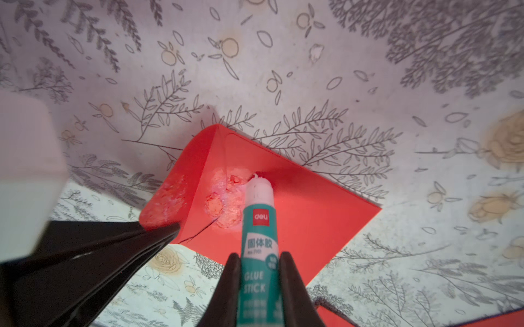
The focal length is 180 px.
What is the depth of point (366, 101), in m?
0.097
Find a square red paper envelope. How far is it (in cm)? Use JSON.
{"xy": [322, 215], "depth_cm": 12.7}
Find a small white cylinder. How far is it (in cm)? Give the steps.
Pixel: (259, 190)
Opposite edges: (245, 190), (273, 190)
Span in the image = 273 − 245 = 28 px
Actual span ≈ 1.7 cm
Distance = focal length × actual span ÷ span in the image = 180 × 1.7 ÷ 28 = 10.9 cm
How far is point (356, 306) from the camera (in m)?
0.160
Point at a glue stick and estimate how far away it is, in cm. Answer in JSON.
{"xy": [261, 312], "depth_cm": 6.6}
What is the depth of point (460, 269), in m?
0.133
